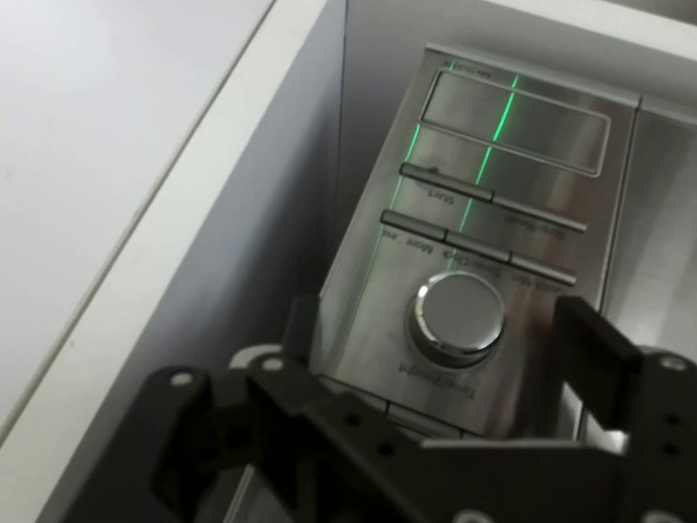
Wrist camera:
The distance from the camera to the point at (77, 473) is 146 mm.
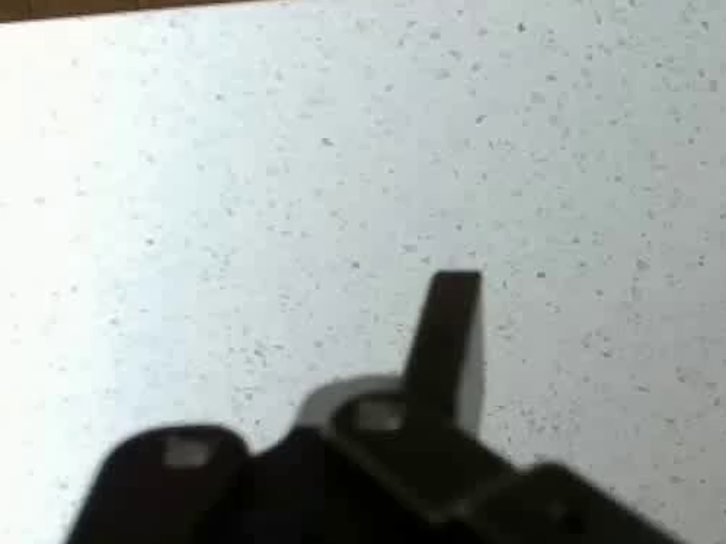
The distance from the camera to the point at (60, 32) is 441 mm.
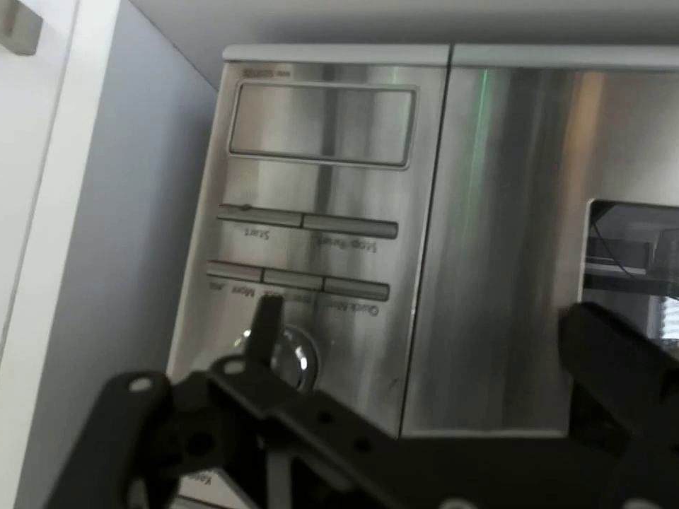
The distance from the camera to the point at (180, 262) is 276 mm.
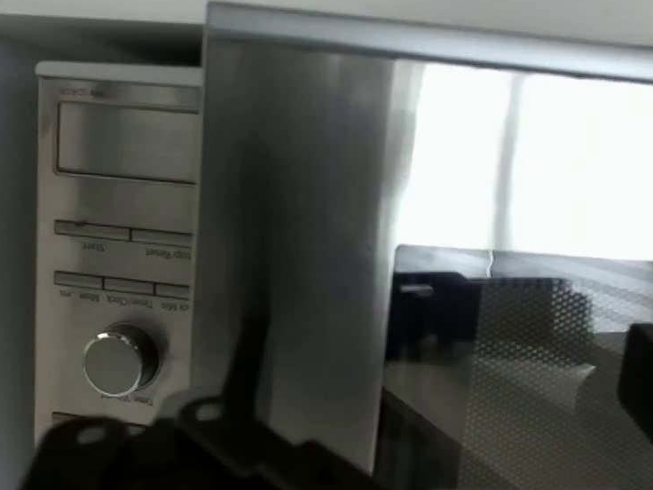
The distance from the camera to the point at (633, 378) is 152 mm.
